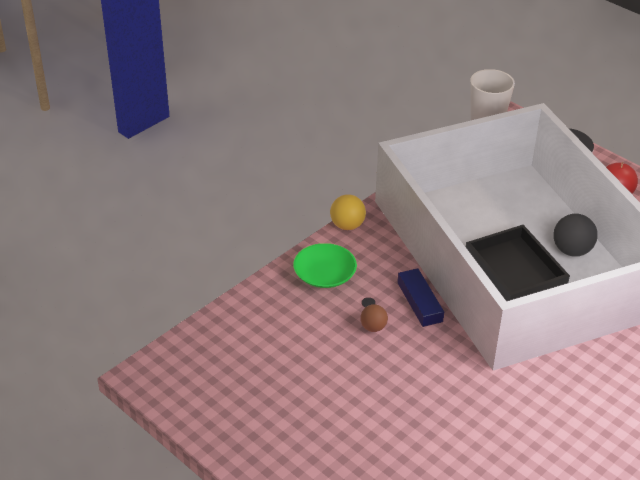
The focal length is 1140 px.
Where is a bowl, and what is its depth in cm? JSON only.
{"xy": [325, 265], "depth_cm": 174.7}
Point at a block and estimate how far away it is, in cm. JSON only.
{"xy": [420, 297], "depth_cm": 167.0}
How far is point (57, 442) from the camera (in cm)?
249.5
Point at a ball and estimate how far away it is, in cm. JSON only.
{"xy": [575, 235], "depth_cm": 172.6}
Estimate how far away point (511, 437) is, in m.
1.51
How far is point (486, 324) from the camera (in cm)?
157.6
